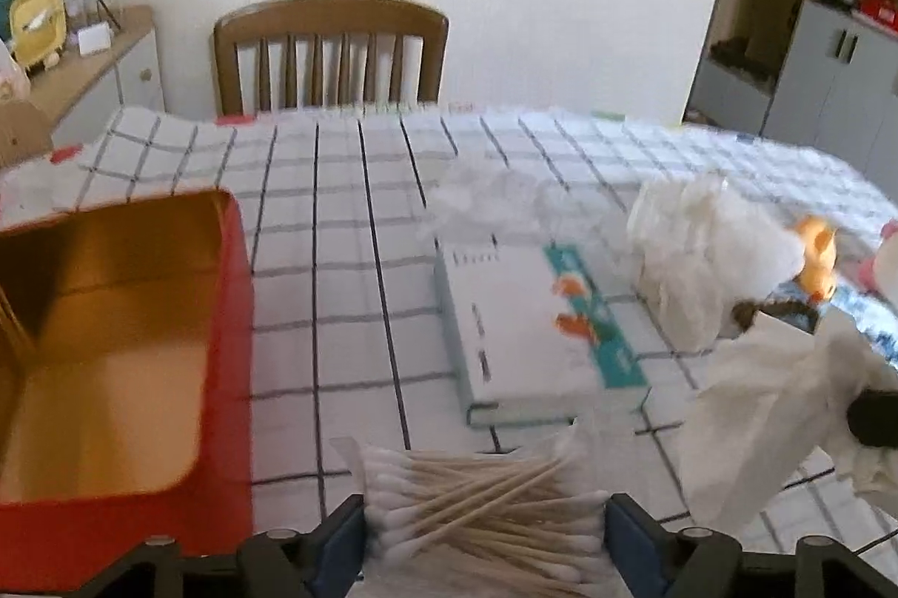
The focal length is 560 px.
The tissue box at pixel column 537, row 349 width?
8.7 cm or so.
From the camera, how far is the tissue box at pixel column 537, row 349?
26.0 cm, roughly.
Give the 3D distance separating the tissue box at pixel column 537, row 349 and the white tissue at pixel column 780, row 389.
My estimate is 11.7 cm.
